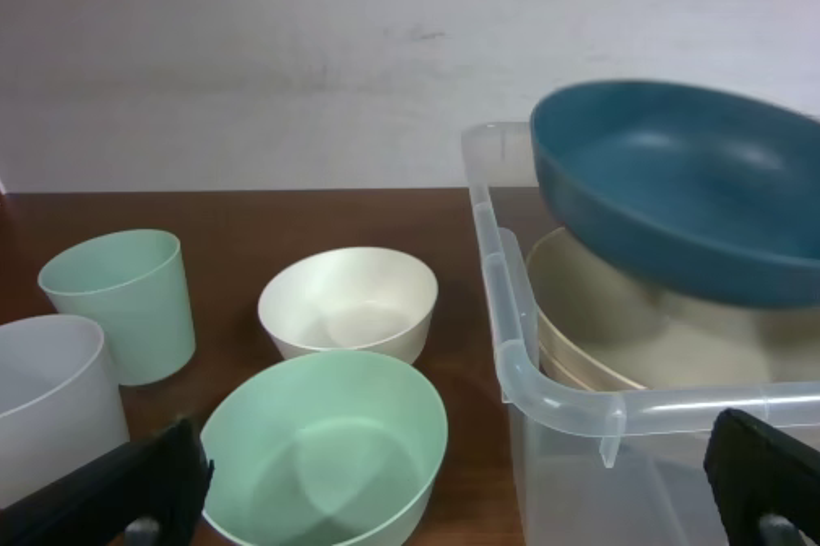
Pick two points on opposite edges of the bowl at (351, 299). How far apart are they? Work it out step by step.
Real size ≈ 11.4 cm
Edge pixels: (260, 301), (432, 305)
Size in the image = √((432 − 260)² + (305 − 301)²) = 172 px
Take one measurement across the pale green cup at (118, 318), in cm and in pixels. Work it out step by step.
Real size ≈ 9.9 cm
Edge pixels: (104, 236), (129, 383)
Size in the image = √((129 − 104)² + (383 − 236)²) = 149 px
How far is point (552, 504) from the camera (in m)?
0.217
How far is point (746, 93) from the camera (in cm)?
57.6
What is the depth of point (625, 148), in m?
0.313
